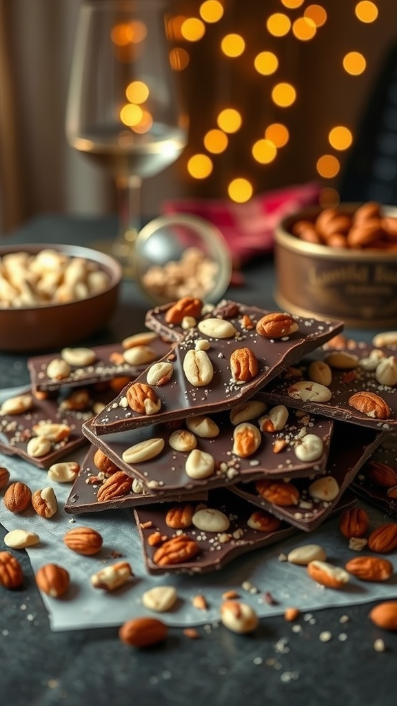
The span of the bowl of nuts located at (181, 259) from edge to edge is 7 cm.
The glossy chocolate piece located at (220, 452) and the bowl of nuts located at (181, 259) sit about 32 cm from each other.
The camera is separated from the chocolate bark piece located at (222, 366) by 63 cm.
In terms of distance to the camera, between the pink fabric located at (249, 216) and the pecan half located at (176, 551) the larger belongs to the pink fabric.
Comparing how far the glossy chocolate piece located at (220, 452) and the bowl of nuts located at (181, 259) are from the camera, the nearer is the glossy chocolate piece.
